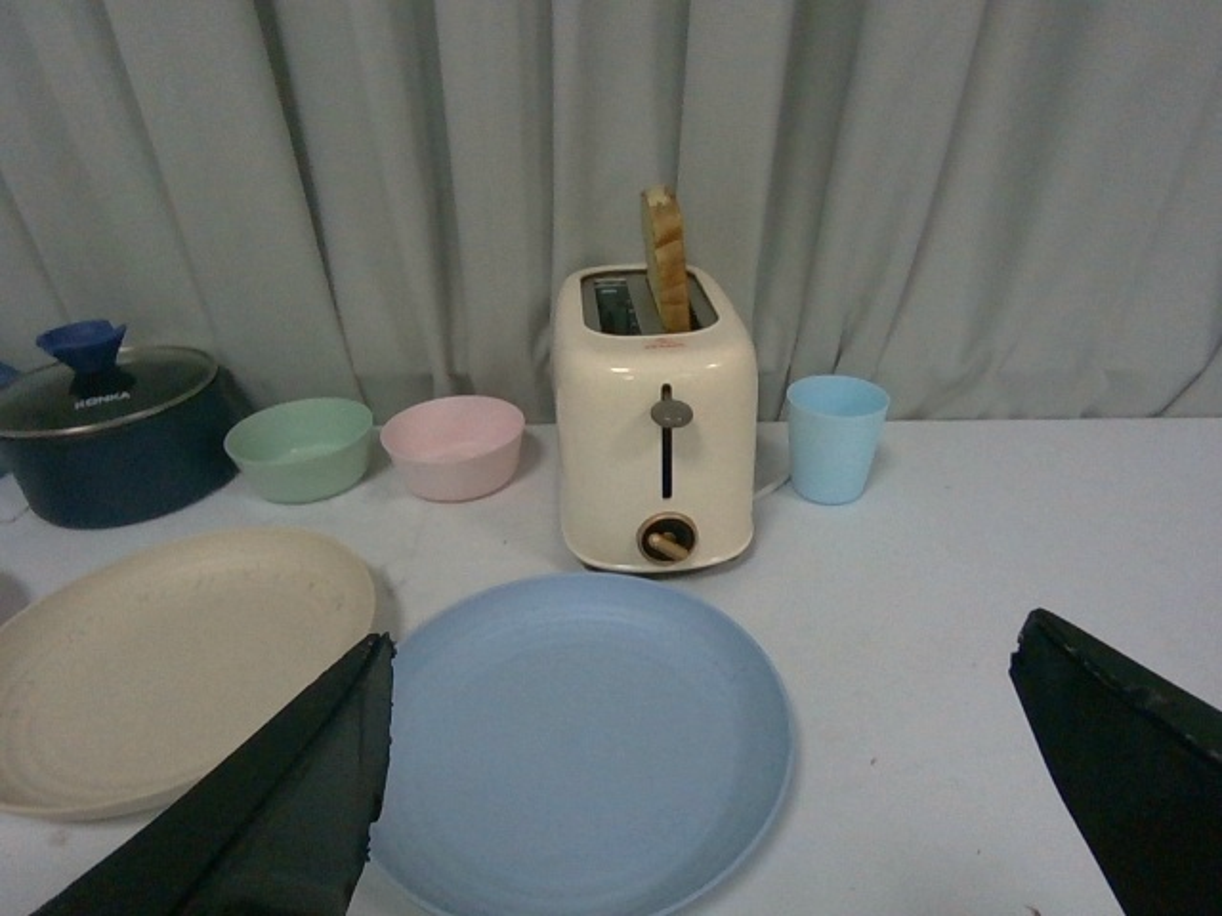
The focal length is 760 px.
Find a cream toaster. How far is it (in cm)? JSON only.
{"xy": [655, 405], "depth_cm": 45.1}
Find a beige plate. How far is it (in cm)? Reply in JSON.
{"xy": [138, 676], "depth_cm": 44.7}
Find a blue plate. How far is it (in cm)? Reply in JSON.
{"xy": [592, 733], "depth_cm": 40.2}
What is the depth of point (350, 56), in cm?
53.8
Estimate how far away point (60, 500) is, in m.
0.58
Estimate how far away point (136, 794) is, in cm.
35.3
